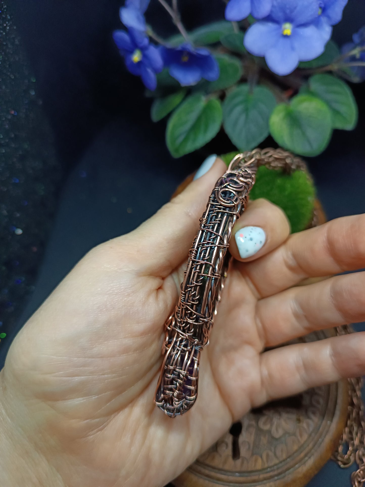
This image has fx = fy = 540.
Q1. At what distance from the camera does the woven copper wire @ 209,277 appear, in centimeters? Format: JSON
A1. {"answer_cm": 21}

Q2. In this photo, does the point at 24,263 lie less than 10 cm from the point the shot was taken from? Format: JSON
A2. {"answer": false}

Q3. Which of the point at 209,265 and the point at 21,76 is the camera farther from? Format: JSON
A3. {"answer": "point at 21,76"}

Q4. does the point at 17,286 sit further than 67 cm away from the lens
Format: JSON
A4. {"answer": false}

Q5. Could you check if the keyhole @ 235,439 is closer to the camera than 40 cm? Format: JSON
A5. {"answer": true}

Q6. Taking depth into account, what's the distance between the keyhole @ 235,439 and the woven copper wire @ 209,277, in centimeters? Format: JSON
A6. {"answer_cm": 9}

Q7. How far is the blue violet flower @ 139,55 to the point at 21,76, in centimeters? Format: JSON
A7. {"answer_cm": 6}

Q8. The point at 24,263 from the point at 209,265, distance, in centimeters? Format: JSON
A8. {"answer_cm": 12}

